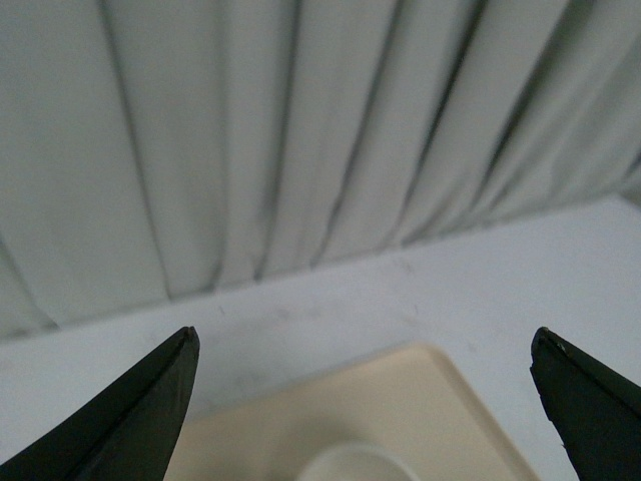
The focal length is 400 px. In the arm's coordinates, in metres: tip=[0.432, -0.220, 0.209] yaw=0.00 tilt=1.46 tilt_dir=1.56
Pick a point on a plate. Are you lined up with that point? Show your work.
Plate: at (421, 411)
Where the gripper would land if it went straight down: below the picture
Error right in the picture ~ 0.125 m
Error up in the picture ~ 0.147 m
Picture right, in the arm's axes = (cos(yaw), sin(yaw)) = (cos(0.00), sin(0.00)) = (1.000, 0.000)
Picture up, in the arm's axes = (-sin(yaw), cos(yaw)) = (0.000, 1.000)
Move = error right * picture right + error up * picture up = 0.125 * (1.000, 0.000) + 0.147 * (0.000, 1.000) = (0.125, 0.147) m
New position = tip + move = (0.432, -0.220) + (0.125, 0.147) = (0.557, -0.073) m
Length of the move = sqrt(0.125**2 + 0.147**2) = 0.193 m
Lined up (within 0.02 m)? 0.193 >= 0.02, so no
